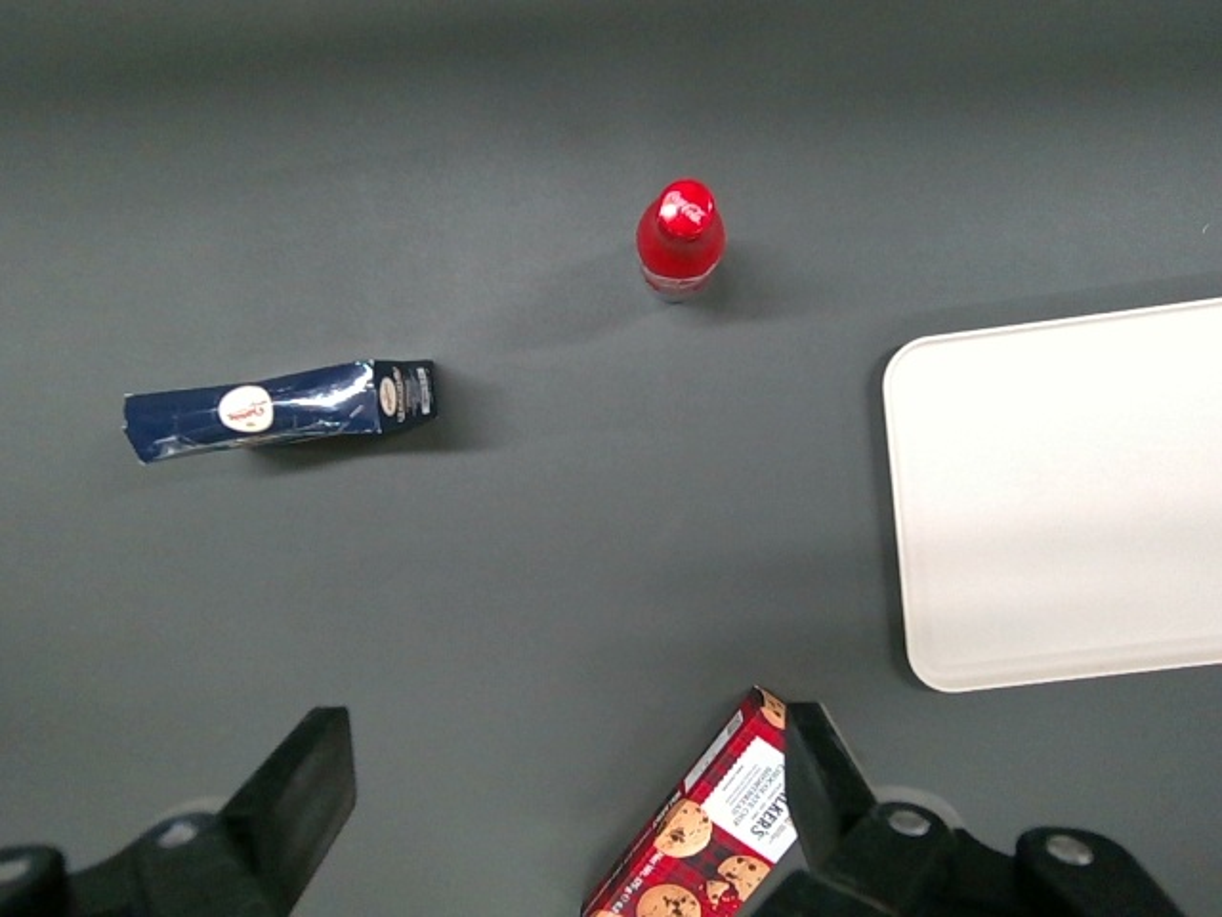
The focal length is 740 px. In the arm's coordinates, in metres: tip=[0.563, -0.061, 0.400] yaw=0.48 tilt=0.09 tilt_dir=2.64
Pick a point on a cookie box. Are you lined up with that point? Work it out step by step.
Cookie box: pixel (277, 411)
Spot straight below the gripper: (624, 489)
Offset right in the picture ≈ -0.194 m
Offset up in the picture ≈ 0.064 m
Picture right, in the arm's axes = (cos(yaw), sin(yaw)) = (cos(0.48), sin(0.48)) = (0.887, 0.462)
Picture up, in the arm's axes = (-sin(yaw), cos(yaw)) = (-0.462, 0.887)
Move = offset right × picture right + offset up × picture up = -0.194 × (0.887, 0.462) + 0.064 × (-0.462, 0.887) = (-0.202, -0.033) m
New position = tip + move = (0.563, -0.061) + (-0.202, -0.033) = (0.361, -0.094) m
Length of the move = √((-0.202)² + (-0.033)²) = 0.205 m
Lined up (within 0.02 m)? 0.205 ≥ 0.02, so no
